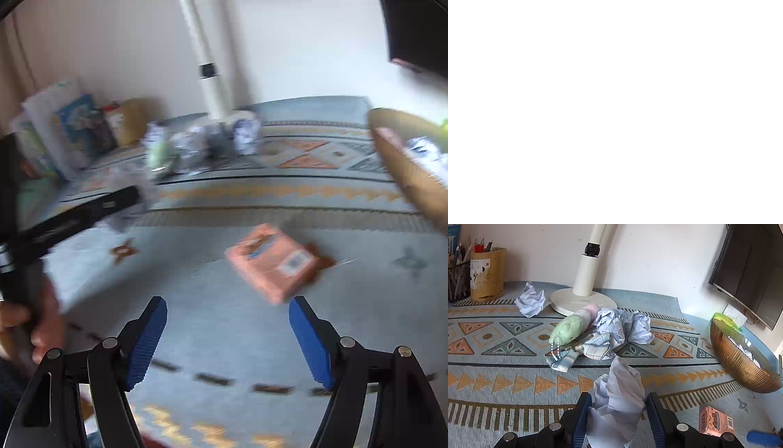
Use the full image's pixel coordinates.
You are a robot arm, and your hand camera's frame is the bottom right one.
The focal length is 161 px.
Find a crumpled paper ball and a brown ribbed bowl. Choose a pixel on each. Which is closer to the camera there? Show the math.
Crumpled paper ball: pixel (617, 408), depth ≈ 10.2 cm
Brown ribbed bowl: pixel (742, 361), depth ≈ 23.6 cm
Compare the depths: 10.2 < 23.6
Answer: crumpled paper ball
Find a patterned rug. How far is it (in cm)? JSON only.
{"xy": [489, 390], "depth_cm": 13.3}
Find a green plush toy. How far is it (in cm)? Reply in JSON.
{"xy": [567, 332], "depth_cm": 18.7}
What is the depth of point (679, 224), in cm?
34.6
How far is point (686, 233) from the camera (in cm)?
36.7
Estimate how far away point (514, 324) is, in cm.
23.2
